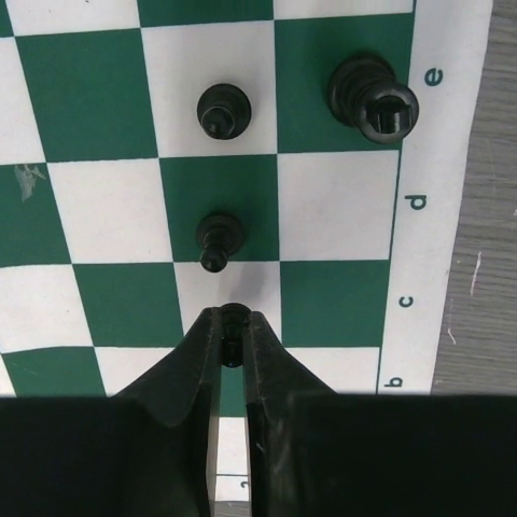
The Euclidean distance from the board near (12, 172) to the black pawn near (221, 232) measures 7.1 cm.
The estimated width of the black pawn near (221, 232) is 1.4 cm.
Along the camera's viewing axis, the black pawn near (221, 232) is 14.9 cm out.
